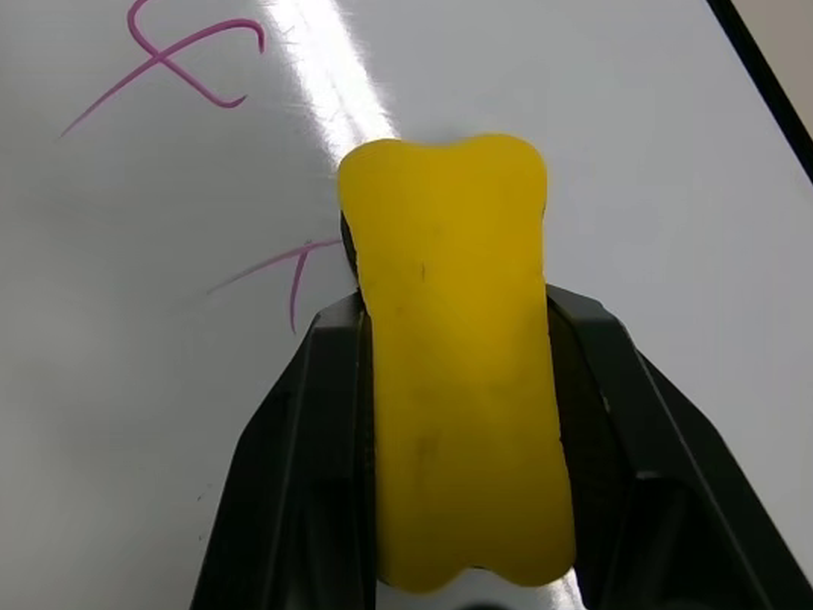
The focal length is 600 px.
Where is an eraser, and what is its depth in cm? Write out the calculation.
Position in the image: (455, 352)
Opposite edges: (439, 145), (472, 566)
Size in the image = √((472 − 439)² + (566 − 145)²) = 422 px
Real size ≈ 5.9 cm
Depth = focal length × real size / size in the image = 600 × 5.9 / 422 = 8.4 cm
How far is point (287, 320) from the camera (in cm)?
11.6
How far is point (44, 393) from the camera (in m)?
0.11
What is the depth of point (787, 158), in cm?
13.4
